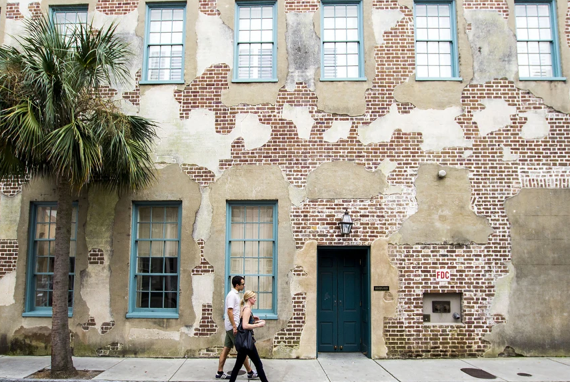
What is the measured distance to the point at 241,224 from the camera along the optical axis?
9527 millimetres

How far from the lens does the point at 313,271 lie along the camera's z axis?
29.9 feet

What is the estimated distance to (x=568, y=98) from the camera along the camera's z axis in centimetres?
952

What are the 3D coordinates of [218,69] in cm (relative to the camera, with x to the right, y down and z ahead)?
(-147, -266, 977)

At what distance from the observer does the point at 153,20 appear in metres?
10.2

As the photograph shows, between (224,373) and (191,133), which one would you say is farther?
(191,133)

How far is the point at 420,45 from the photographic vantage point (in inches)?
389

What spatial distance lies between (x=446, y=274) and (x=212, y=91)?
629cm

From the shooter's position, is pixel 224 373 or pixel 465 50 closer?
pixel 224 373

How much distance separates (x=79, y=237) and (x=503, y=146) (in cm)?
921

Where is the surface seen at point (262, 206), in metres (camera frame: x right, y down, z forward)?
(-0.49, 0.33, 9.55)

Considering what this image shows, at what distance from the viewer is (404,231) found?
9.23 m

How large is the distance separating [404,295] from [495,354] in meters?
2.13

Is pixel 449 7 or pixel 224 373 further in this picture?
pixel 449 7

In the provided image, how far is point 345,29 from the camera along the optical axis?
9.93m

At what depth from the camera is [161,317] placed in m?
9.11

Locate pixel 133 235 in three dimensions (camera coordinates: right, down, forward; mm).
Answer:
(-3245, 954, 9459)

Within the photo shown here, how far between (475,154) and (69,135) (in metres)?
7.86

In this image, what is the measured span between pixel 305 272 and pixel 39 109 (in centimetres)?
567

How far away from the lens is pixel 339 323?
30.9ft

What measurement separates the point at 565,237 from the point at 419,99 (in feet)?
13.6
